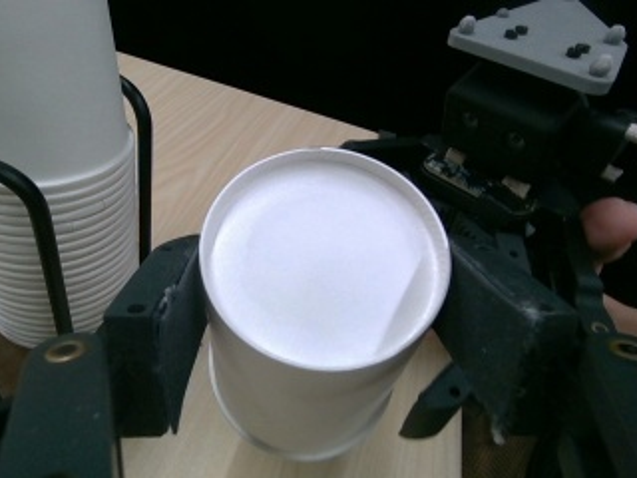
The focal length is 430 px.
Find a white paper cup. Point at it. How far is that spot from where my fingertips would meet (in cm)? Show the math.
Where the fingertips would meet: pixel (316, 268), depth ≈ 11.4 cm
White paper cup: pixel (327, 263), depth ≈ 9.0 cm
Ahead = object depth - fingertip depth = 9.0 - 11.4 = -2.4 cm
Right of the fingertips ≈ 0.0 cm
Down from the fingertips ≈ -0.2 cm
Total distance = √(ahead² + right² + down²) = √((-2.4)² + 0.0² + (-0.2)²) = 2.4 cm
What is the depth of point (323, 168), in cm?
9.9
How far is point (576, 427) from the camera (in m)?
0.066
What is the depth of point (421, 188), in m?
0.183
